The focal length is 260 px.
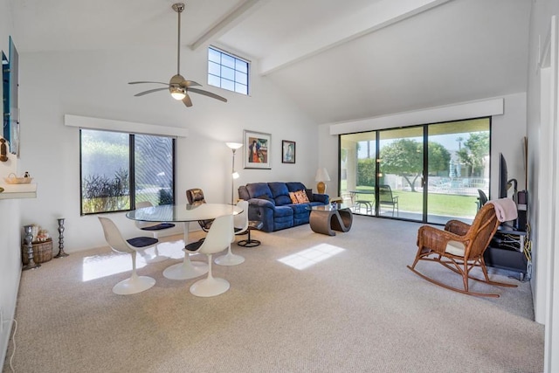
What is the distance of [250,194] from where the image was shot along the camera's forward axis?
5.66m

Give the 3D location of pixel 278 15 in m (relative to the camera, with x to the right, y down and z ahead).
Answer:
(-0.02, -2.90, 4.41)

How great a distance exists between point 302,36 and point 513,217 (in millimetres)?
4634

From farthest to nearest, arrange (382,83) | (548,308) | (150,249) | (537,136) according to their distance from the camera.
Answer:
(382,83) → (150,249) → (537,136) → (548,308)

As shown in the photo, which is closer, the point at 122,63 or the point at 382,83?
the point at 122,63

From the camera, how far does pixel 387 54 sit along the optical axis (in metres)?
5.00

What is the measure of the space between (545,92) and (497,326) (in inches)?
74.1

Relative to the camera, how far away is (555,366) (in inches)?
50.0

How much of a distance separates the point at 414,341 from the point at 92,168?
4797 mm

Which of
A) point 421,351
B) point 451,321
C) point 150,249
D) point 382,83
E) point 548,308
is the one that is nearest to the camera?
point 548,308

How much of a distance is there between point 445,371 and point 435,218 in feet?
16.9

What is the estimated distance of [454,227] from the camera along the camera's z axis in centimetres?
329

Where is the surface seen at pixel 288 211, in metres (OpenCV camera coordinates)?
(0.19, 0.53, 5.48)

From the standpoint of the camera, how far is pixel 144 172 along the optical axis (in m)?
4.72

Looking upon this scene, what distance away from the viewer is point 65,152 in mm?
3842

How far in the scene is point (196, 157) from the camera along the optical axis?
5.31 metres

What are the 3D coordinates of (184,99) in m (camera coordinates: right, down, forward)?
(-1.24, -1.14, 3.40)

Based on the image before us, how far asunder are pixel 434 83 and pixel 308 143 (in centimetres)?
353

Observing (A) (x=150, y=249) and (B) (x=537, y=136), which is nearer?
(B) (x=537, y=136)

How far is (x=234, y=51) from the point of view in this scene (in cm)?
591

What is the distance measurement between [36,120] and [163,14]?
229 cm

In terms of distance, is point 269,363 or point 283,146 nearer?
point 269,363

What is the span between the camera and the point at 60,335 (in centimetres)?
194
